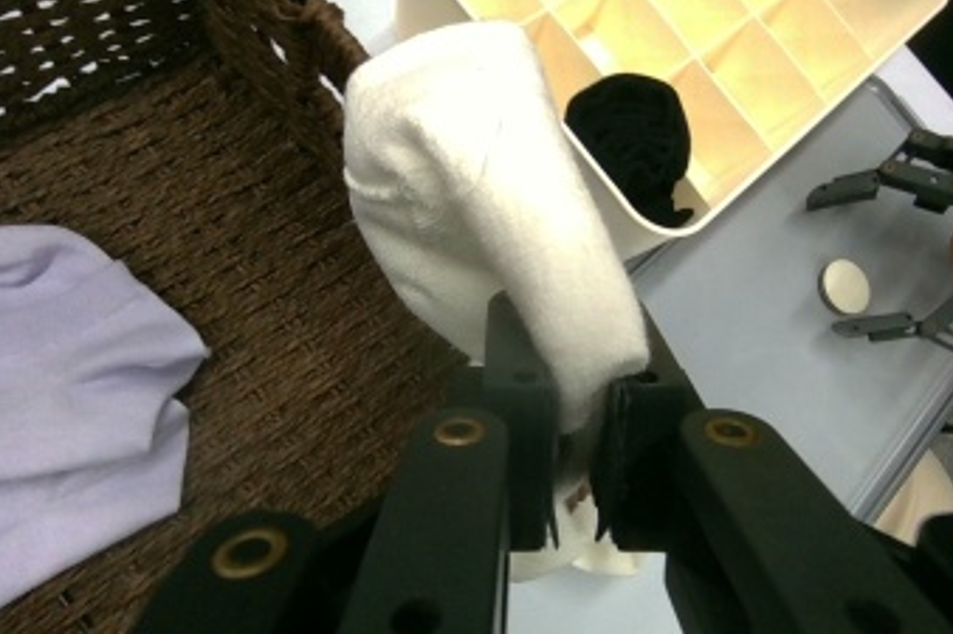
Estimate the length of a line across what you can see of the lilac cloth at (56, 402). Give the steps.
Actual size ≈ 13.2 cm
Opposite edges: (56, 226), (56, 573)
Size in the image = 573 − 226 = 347 px
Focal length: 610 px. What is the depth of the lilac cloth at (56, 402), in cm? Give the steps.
Depth = focal length × actual size / size in the image = 610 × 13.2 / 347 = 23.2 cm
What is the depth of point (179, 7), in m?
0.27
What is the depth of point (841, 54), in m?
0.38
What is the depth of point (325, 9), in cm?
19.1
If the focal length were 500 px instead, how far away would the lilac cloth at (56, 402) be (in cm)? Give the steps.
Depth = focal length × actual size / size in the image = 500 × 13.2 / 347 = 19.0 cm
